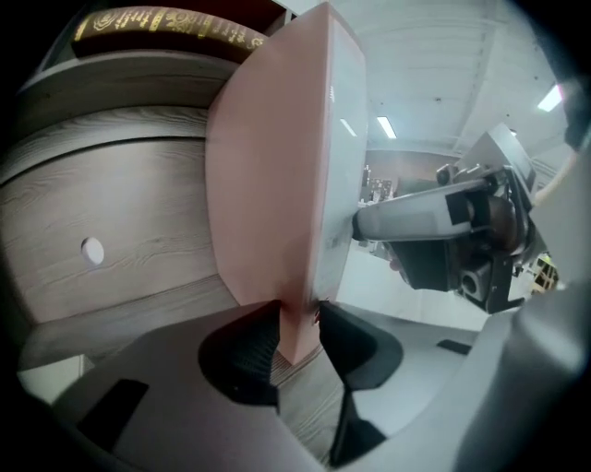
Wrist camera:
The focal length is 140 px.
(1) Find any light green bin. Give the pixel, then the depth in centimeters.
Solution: This photo doesn't show any light green bin.
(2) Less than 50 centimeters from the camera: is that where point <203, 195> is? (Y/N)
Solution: Y
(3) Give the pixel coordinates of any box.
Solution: <278, 174>
